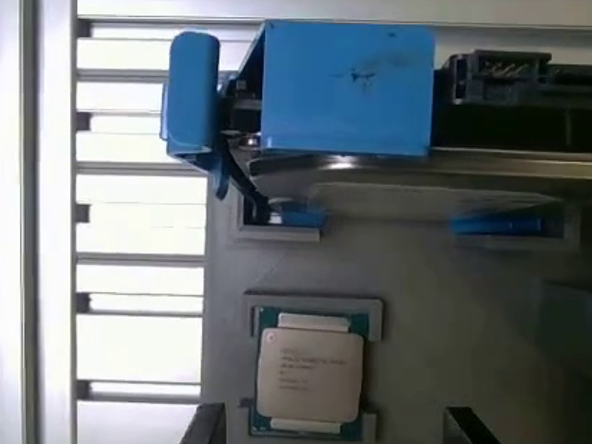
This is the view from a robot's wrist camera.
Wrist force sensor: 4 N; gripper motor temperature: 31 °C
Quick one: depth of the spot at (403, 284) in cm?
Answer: About 23.9 cm
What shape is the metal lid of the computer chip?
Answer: It is roughly square with rounded corners.
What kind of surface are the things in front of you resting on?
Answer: A flat grey surface with raised holders
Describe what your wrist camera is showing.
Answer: A processor sits in a grey corner holder below a hard drive with a blue bracket, with white slats to the left and the dark tips of your gripper at the bottom edge.
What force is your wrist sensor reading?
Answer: 4 N
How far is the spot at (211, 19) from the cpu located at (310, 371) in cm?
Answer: About 15.6 cm
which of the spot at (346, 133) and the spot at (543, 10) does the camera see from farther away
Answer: The spot at (543, 10)
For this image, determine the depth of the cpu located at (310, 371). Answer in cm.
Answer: About 22.6 cm
